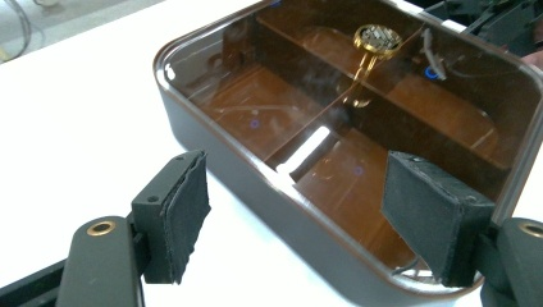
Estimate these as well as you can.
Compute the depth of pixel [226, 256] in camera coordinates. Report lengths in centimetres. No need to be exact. approximately 19 centimetres
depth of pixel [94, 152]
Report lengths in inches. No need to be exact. approximately 9 inches
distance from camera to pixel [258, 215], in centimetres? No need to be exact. approximately 21 centimetres
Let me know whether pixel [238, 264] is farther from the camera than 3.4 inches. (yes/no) yes
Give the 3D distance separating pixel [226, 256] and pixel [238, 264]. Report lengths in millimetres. approximately 10 millimetres
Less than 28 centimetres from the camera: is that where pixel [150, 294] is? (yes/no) yes
